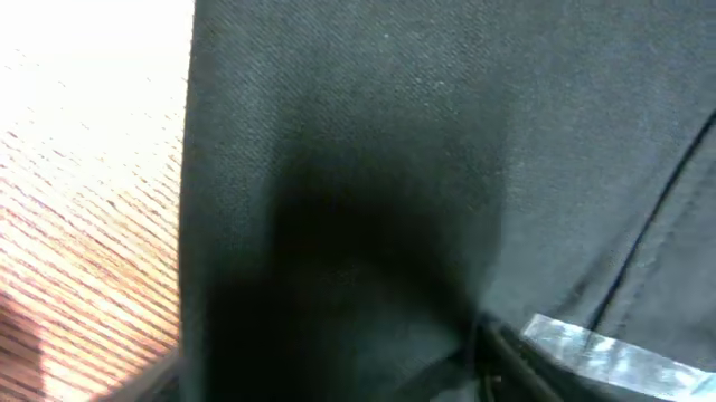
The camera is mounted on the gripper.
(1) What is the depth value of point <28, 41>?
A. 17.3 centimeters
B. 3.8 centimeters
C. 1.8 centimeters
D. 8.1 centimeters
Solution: D
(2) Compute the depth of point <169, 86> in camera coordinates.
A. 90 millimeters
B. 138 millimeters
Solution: A
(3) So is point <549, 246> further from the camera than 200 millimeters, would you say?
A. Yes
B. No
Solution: B
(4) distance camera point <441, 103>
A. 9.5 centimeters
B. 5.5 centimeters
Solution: A
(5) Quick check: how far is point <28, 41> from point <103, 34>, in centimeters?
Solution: 1.5 centimeters
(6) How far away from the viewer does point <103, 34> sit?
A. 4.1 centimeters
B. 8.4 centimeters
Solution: B
